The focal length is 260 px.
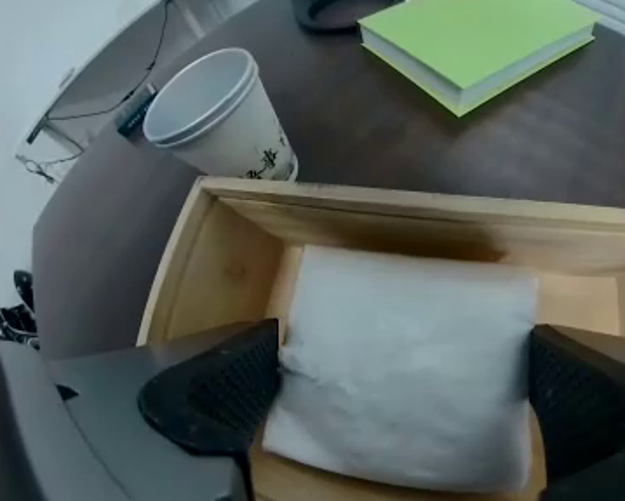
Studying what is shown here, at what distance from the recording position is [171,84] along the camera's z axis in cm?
15.5

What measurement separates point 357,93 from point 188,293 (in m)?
0.208

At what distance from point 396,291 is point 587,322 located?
131 millimetres

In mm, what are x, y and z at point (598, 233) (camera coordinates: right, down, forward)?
(103, -1, 60)

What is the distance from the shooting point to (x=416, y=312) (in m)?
0.076

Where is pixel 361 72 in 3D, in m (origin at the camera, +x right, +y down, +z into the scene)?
(0.039, -0.176, 0.220)

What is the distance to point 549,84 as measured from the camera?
137mm

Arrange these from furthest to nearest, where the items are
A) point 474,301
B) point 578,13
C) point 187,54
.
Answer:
1. point 187,54
2. point 578,13
3. point 474,301

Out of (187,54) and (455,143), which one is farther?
(187,54)

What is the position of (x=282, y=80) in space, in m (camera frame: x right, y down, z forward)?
(-0.042, -0.182, 0.259)

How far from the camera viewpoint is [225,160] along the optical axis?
0.155 meters

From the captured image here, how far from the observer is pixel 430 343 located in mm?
74

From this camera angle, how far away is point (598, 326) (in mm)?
94

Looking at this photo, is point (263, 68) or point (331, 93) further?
point (263, 68)

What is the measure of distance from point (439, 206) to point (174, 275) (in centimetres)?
11.4

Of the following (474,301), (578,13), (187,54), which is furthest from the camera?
(187,54)

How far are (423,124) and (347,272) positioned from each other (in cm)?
15.6

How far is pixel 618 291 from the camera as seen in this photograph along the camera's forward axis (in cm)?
8.8

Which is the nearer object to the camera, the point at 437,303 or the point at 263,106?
the point at 437,303

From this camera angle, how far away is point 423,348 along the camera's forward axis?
2.93 inches

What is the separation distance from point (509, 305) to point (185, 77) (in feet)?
0.723

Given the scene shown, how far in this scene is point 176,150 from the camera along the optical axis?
14.3 cm

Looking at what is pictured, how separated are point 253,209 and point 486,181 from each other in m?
0.148
